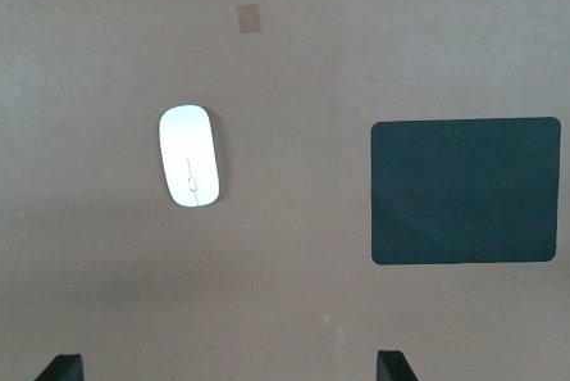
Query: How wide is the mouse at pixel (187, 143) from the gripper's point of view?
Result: 5.7 cm
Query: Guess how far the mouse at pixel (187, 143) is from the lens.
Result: 54.4 cm
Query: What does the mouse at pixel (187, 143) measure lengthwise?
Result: 11.2 cm
